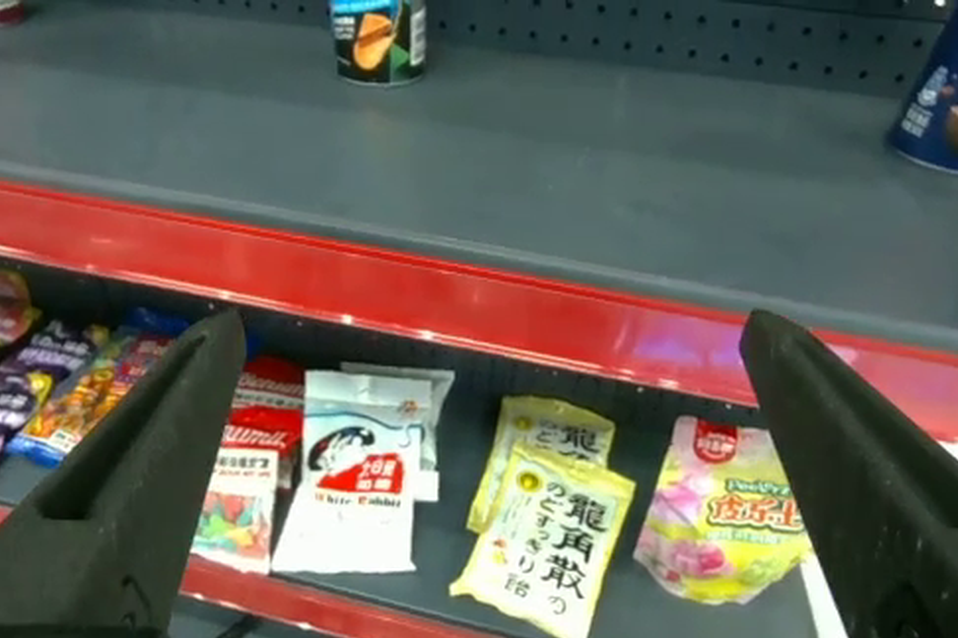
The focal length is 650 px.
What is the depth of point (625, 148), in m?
0.400
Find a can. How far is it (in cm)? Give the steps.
Location: (373, 60)
Opposite edges: (336, 43), (424, 43)
Size in pixels = 424 - 336 = 88 px
Real size ~ 6.0 cm
Depth = focal length * real size / size in pixels = 650 * 6.0 / 88 = 44.3 cm
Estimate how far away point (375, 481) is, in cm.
65.4
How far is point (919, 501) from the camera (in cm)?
8.2
